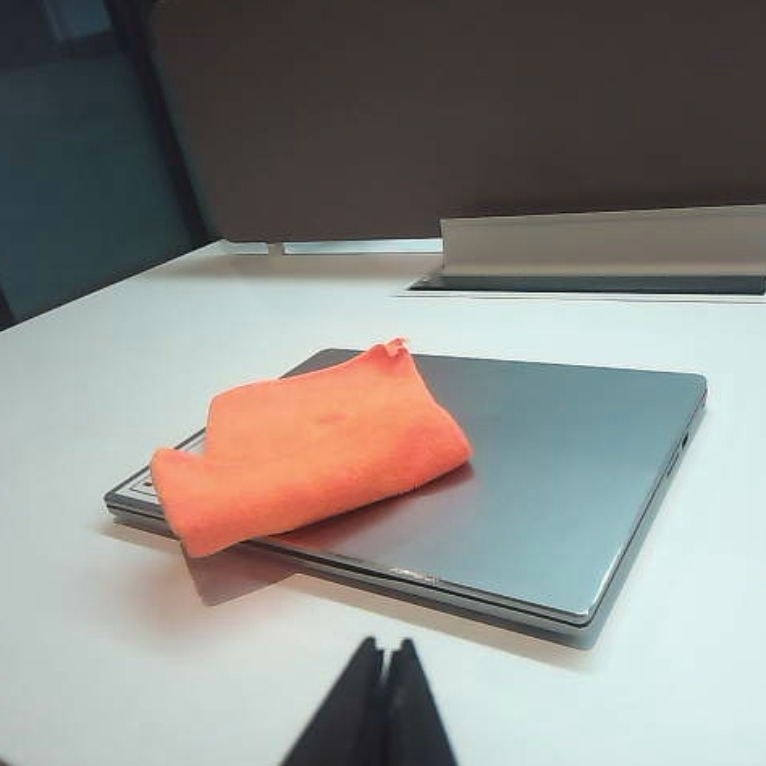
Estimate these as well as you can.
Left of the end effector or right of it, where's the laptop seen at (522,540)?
right
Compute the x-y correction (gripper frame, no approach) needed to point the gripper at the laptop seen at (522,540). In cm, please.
right 3.6 cm, down 16.7 cm
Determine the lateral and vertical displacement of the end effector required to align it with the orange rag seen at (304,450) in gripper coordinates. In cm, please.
left 8.4 cm, down 16.9 cm
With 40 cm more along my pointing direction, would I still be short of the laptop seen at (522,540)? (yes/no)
no
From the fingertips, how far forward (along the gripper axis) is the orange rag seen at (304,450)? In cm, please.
27.3 cm
